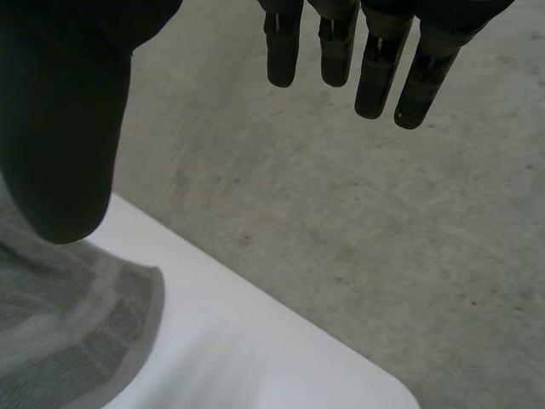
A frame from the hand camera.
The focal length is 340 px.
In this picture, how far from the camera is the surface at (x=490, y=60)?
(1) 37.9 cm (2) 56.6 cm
(2) 56.6 cm

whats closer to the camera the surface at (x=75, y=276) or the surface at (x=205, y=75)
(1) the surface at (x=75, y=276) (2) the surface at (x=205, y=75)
(1) the surface at (x=75, y=276)

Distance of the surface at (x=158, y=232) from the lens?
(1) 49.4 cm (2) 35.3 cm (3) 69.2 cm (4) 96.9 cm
(3) 69.2 cm

